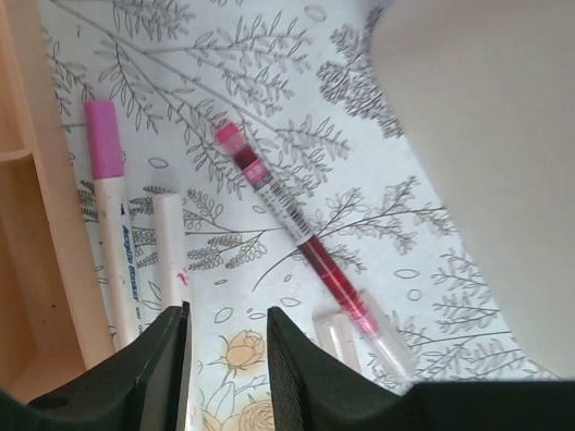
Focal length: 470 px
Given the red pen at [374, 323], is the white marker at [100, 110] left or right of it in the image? Left
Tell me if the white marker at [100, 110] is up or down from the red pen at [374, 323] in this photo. Up
